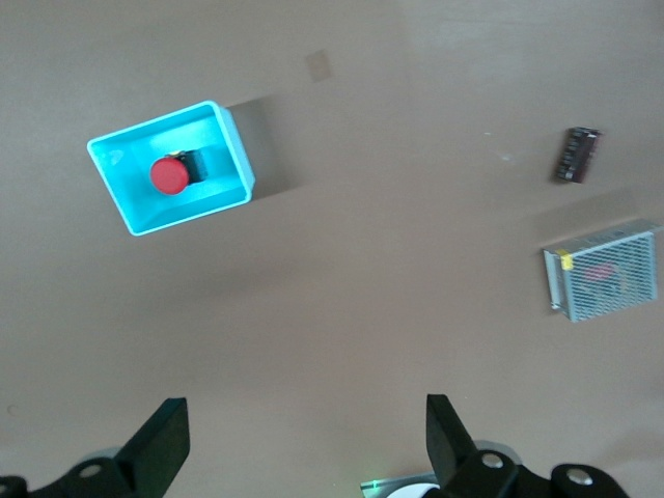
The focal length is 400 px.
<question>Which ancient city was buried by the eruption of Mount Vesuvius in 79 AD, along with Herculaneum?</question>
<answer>Pompeii</answer>
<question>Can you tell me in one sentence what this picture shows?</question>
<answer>A robot gripper's view of a smooth, dull floor-like surface with a few items spread over it, including an open plastic container and a metal case with many holes.</answer>
<question>What depth does the camera see the button @ <170, 176> at in metres? Format: JSON</question>
<answer>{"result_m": 0.416}</answer>
<question>Point <537, 450> from point <226, 19>, distance in metres? Format: JSON</question>
<answer>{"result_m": 0.760}</answer>
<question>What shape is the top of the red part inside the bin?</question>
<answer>It is round.</answer>
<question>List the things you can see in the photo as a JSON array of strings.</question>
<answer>["bright blue plastic bin", "red and black button-like part", "small dark object", "perforated metal case", "partly visible item at the bottom edge", "black gripper fingers"]</answer>
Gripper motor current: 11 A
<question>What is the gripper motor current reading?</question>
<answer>11 A</answer>
